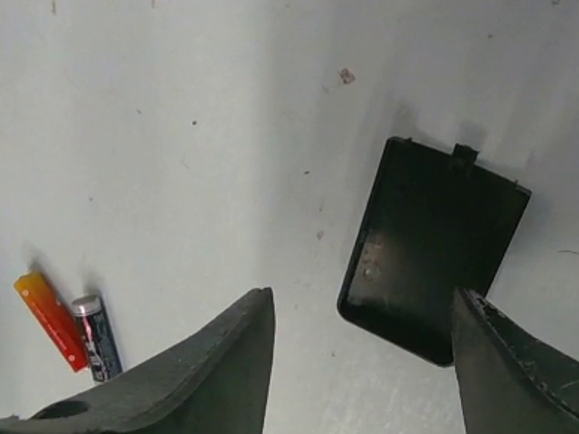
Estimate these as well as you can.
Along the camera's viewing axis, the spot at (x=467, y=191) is 5.7 inches out.
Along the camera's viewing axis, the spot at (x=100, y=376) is 9.3 inches out.
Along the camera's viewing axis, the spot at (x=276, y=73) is 6.6 inches out.
